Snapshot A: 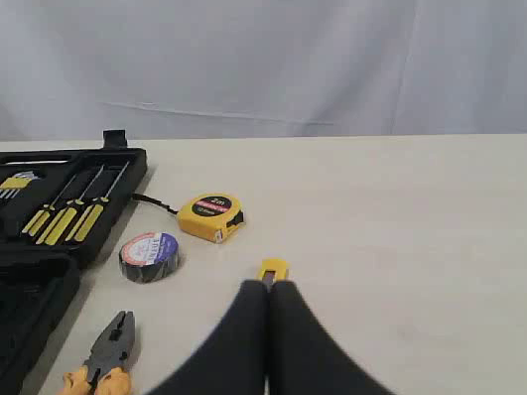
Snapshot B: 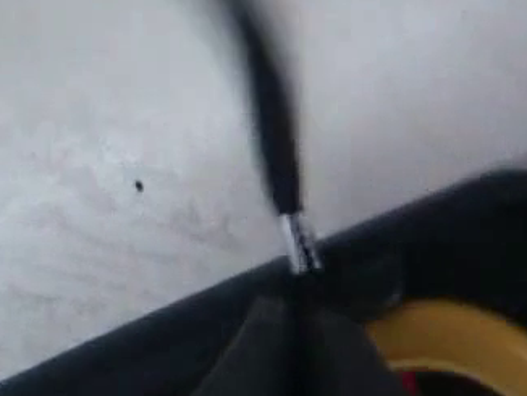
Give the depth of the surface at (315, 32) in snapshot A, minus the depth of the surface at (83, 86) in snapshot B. 0.837 metres.
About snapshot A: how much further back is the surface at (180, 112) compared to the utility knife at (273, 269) About 0.668 metres.
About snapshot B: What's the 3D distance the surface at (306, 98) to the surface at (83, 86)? About 0.043 metres.
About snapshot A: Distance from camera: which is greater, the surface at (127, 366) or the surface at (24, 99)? The surface at (24, 99).
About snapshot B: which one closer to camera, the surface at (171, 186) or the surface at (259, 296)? The surface at (259, 296).
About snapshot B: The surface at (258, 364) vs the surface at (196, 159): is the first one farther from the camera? No.
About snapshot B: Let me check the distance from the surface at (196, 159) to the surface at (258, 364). About 0.065 metres.
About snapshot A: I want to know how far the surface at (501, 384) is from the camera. About 0.327 metres.
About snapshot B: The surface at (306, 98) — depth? About 0.151 metres.
